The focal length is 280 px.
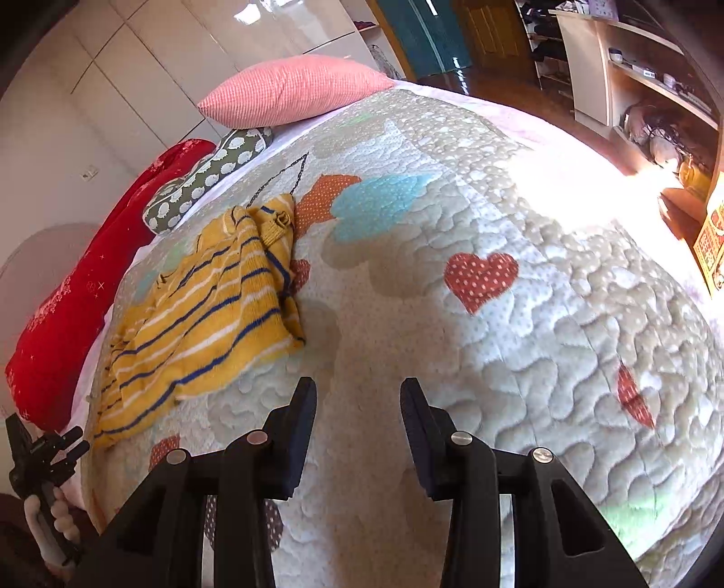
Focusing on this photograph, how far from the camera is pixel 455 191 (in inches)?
7.66

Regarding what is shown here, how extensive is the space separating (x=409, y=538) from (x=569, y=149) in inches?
12.90

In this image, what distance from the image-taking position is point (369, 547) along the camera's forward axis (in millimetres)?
96

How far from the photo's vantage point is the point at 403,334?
15.3 cm

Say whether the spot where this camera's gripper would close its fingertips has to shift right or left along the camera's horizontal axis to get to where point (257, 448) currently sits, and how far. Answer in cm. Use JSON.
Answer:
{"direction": "left", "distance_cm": 3.0}

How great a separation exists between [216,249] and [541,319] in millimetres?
279

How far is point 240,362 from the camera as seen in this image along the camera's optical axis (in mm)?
172

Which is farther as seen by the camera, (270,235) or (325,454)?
(270,235)

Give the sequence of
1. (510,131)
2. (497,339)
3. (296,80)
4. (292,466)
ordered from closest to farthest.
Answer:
(292,466) → (497,339) → (510,131) → (296,80)

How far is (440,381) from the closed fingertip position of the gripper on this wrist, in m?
0.04

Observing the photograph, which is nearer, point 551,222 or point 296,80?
point 551,222

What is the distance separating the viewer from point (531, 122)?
0.710ft

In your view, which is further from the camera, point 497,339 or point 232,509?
point 497,339

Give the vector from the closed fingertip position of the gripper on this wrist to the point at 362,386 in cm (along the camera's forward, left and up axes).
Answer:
(1.9, -0.2, -0.5)

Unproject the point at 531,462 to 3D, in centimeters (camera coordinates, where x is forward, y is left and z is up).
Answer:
(6.1, -5.1, -4.5)

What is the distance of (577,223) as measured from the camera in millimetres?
136

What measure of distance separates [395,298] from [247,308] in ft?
0.32

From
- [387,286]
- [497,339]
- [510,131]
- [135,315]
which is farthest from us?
[135,315]

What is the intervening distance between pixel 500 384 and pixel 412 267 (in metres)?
0.09

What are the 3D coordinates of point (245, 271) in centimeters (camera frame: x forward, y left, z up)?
(19.5, 8.4, 3.0)

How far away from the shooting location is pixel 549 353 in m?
0.11

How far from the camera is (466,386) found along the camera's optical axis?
0.404 ft

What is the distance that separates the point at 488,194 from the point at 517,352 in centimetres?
12.4

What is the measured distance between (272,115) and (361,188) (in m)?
0.40

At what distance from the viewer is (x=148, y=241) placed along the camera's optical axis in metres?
0.71

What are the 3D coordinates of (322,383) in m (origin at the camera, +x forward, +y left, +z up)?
(0.162, 0.021, -0.043)

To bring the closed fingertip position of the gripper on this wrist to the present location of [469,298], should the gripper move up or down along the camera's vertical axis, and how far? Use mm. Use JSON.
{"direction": "up", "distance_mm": 44}
